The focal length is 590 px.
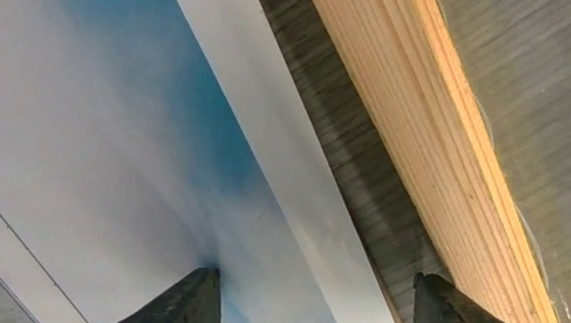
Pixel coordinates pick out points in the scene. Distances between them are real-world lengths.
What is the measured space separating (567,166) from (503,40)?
0.037m

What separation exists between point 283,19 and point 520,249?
80mm

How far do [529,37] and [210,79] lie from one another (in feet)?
0.220

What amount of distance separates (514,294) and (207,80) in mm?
93

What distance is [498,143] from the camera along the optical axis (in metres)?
0.134

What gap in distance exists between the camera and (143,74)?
0.125m

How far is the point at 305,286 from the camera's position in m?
0.152

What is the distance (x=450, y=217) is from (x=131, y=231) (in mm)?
77

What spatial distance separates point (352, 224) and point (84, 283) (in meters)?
0.069

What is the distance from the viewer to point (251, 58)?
12.3cm

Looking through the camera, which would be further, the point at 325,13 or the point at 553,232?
the point at 553,232

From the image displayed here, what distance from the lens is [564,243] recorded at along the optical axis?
14.7 cm

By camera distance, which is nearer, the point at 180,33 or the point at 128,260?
the point at 180,33

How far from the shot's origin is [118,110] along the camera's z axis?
5.09 inches

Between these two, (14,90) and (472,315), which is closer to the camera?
(472,315)

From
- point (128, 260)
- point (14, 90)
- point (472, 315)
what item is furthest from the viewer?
point (128, 260)

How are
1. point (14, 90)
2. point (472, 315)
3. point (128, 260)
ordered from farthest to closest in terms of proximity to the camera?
1. point (128, 260)
2. point (14, 90)
3. point (472, 315)

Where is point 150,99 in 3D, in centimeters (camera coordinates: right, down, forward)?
(-2.8, -1.3, 12.8)

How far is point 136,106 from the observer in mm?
129

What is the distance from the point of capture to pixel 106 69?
12.5 centimetres

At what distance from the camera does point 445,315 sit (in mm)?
107

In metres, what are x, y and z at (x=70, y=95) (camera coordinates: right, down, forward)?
(-0.044, -0.013, 0.128)

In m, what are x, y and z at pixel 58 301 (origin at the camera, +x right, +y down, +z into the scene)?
(-0.058, 0.036, 0.154)
